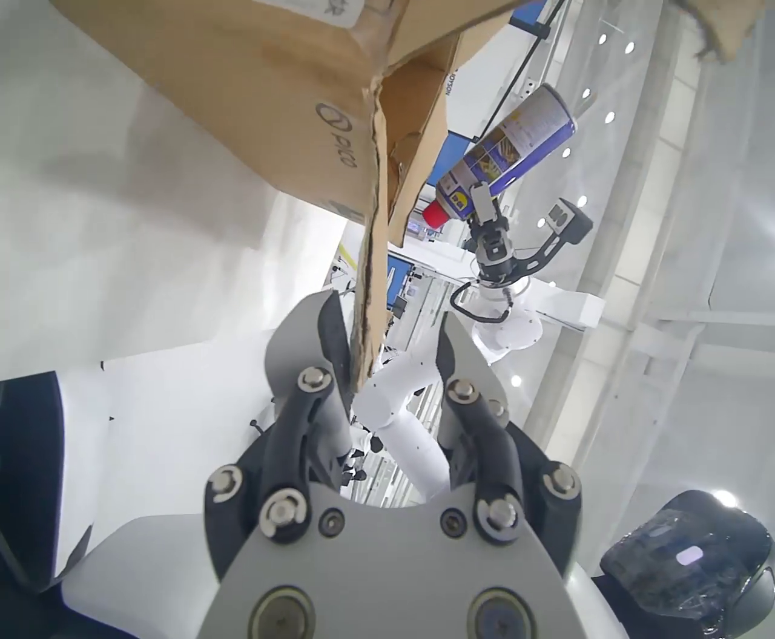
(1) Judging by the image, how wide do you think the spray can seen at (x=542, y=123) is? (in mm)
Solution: 60 mm
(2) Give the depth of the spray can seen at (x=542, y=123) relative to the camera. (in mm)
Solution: 294 mm
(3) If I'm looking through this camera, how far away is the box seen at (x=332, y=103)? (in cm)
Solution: 11.6 cm
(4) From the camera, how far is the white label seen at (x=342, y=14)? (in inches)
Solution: 3.7 in
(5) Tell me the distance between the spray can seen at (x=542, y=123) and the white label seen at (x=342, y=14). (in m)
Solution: 0.283 m
